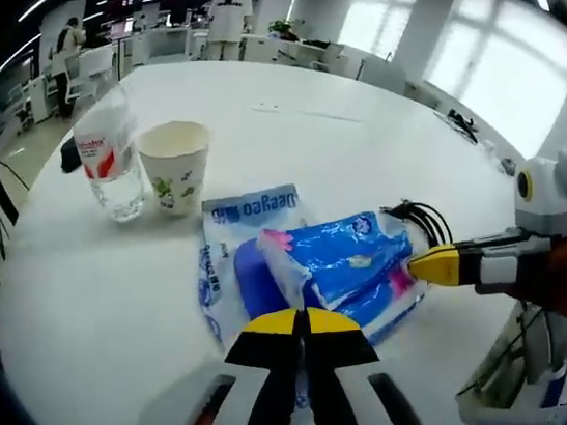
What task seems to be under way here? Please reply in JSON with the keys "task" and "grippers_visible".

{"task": "handling soft plastic packaging on a tabletop", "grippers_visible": 2}

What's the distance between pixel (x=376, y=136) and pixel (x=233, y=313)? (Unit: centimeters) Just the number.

49.7

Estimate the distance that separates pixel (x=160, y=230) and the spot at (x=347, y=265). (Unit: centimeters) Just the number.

18.5

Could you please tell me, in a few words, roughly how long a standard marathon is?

About 42.2 kilometres.

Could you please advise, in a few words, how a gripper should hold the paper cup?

Gently, keeping it upright without crushing it.

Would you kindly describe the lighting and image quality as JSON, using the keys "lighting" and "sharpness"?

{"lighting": "bright, with overexposed windows", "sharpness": "somewhat soft and blurry"}

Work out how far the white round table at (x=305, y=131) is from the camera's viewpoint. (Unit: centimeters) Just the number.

40.7

